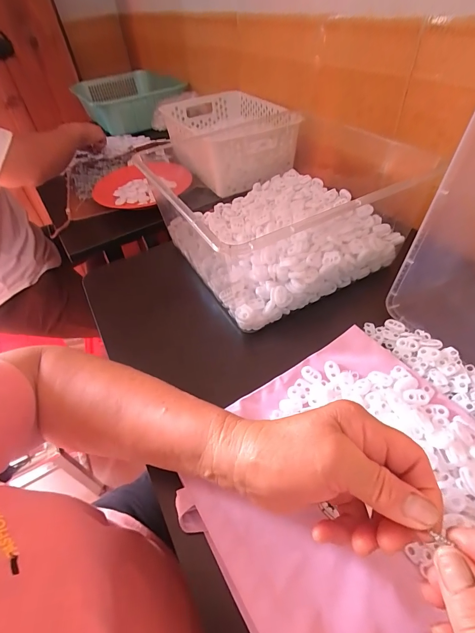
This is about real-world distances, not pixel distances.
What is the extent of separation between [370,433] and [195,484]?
5.82 inches

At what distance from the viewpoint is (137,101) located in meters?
0.93

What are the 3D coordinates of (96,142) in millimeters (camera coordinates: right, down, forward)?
(-344, -426, 797)

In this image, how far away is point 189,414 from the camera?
0.791 ft

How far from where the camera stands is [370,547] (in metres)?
0.20

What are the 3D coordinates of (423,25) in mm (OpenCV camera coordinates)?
(235, -368, 412)

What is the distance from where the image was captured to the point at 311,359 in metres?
0.36

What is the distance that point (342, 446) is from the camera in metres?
0.19

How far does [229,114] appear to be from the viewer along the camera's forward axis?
2.657 ft

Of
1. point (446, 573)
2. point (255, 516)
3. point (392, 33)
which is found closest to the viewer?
point (446, 573)

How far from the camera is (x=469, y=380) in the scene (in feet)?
1.05

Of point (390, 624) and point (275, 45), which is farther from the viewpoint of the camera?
point (275, 45)

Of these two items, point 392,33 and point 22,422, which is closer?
point 22,422

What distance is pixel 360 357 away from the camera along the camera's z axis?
0.35 metres

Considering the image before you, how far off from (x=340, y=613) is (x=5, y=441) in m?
0.27

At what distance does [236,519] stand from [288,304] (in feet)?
0.75

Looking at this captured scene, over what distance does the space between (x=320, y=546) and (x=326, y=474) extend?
0.09 metres

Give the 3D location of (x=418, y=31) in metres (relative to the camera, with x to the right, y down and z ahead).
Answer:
(0.230, -0.364, 0.415)

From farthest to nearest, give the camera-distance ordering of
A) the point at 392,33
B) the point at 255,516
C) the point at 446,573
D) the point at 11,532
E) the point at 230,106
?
the point at 230,106 > the point at 392,33 > the point at 255,516 > the point at 11,532 > the point at 446,573

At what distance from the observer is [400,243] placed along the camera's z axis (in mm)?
441

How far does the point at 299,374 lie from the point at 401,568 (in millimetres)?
174

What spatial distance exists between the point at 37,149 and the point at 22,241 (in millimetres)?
236

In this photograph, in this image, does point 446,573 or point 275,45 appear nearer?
point 446,573
